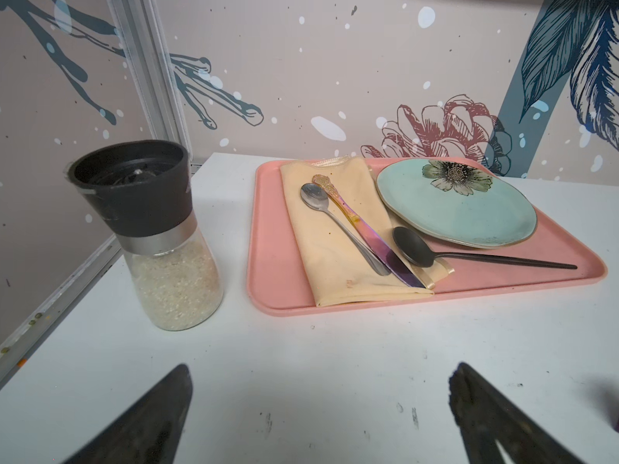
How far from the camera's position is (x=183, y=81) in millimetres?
423

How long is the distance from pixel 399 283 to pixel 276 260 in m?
0.125

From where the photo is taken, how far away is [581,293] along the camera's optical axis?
0.255 metres

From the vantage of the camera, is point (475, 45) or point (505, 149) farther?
point (505, 149)

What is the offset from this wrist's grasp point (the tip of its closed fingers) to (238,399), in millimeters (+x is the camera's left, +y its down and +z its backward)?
(53, 60, -89)

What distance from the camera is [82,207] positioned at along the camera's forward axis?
330 mm

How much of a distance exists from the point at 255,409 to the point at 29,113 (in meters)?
0.337

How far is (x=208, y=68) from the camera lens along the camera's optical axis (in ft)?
1.343

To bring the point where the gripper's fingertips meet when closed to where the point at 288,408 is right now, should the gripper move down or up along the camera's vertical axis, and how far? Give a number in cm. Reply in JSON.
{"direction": "down", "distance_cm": 6.4}

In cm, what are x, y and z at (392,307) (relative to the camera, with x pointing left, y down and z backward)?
(-7.7, 6.6, -23.9)

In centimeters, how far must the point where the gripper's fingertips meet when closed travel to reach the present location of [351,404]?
11.0

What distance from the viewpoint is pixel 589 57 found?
0.359 m

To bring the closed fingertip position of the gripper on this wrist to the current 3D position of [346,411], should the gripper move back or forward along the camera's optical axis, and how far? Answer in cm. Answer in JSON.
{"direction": "forward", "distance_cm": 8.3}

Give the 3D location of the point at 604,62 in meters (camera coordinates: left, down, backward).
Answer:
(-0.437, -0.235, -0.360)

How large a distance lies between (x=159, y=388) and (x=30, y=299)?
30.9 cm

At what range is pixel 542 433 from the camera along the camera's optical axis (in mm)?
62

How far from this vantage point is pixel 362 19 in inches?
14.12

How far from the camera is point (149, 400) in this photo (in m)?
0.078

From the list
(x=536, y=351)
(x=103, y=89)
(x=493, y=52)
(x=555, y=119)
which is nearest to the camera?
(x=536, y=351)

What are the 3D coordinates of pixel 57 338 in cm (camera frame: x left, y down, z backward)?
(19.6, 7.8, -21.5)

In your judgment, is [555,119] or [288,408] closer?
[288,408]

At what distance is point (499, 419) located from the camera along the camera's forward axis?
6.9 cm

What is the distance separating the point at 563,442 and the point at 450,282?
12.6cm

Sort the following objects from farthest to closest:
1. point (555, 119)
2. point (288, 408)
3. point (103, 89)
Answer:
1. point (555, 119)
2. point (103, 89)
3. point (288, 408)

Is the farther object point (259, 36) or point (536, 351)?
point (259, 36)

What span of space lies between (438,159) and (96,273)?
1.733 ft

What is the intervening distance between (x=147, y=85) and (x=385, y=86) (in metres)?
0.364
